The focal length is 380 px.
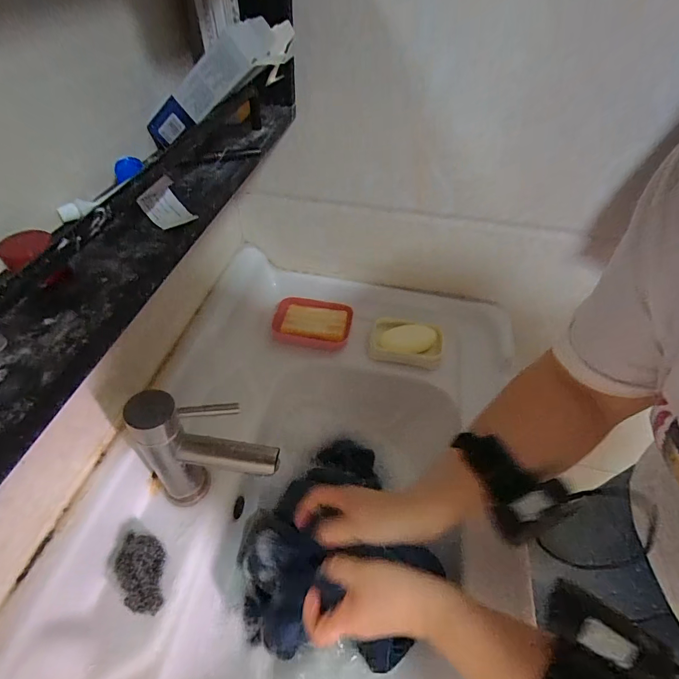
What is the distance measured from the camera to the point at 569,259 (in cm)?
59.4

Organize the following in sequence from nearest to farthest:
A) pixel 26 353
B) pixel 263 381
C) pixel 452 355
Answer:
pixel 26 353
pixel 263 381
pixel 452 355

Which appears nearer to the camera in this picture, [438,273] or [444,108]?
[444,108]

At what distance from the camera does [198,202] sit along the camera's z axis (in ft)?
1.106

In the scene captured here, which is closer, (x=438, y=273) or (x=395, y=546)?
(x=395, y=546)

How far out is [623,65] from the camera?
0.436 m

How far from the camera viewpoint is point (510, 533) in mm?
330

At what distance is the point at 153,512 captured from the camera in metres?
0.427

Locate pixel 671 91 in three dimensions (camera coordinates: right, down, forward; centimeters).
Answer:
(35.1, -26.3, 44.0)

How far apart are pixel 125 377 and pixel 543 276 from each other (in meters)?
0.614

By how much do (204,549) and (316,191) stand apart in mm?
524

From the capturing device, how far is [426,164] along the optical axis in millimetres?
537

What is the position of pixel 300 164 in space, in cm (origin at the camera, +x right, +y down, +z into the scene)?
(-6.0, -25.8, 57.5)

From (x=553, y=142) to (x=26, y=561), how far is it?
2.359 ft

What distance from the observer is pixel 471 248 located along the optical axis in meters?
0.620

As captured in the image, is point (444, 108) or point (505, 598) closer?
point (505, 598)

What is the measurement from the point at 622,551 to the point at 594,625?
0.991 feet

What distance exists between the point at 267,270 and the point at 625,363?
53.9 cm

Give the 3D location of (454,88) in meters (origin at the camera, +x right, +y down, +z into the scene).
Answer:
(0.134, -0.296, 0.475)

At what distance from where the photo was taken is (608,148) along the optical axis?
0.489 meters

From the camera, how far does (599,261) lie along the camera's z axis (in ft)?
1.919

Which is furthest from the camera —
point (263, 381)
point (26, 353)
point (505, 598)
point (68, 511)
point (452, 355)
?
point (452, 355)

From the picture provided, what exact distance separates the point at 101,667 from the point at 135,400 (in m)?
0.256
